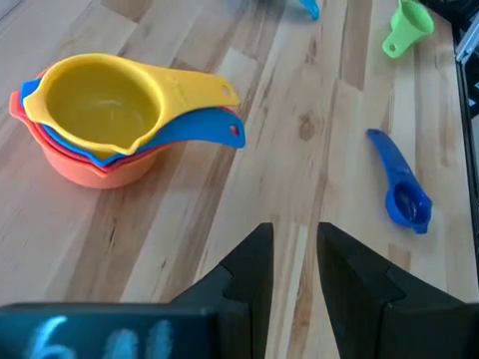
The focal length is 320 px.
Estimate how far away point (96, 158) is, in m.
0.193
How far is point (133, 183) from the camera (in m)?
0.254
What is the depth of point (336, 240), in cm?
9.0
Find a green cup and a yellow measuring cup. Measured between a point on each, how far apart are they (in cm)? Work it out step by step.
Green cup: at (412, 23), depth ≈ 49.8 cm
Yellow measuring cup: at (106, 98), depth ≈ 23.4 cm
Gap across the image ≈ 38.8 cm
Depth gap = 49.8 - 23.4 = 26.4 cm
Straight-line distance = √(gap across the image² + depth gap²) = √(38.8² + 26.4²) = 46.9 cm
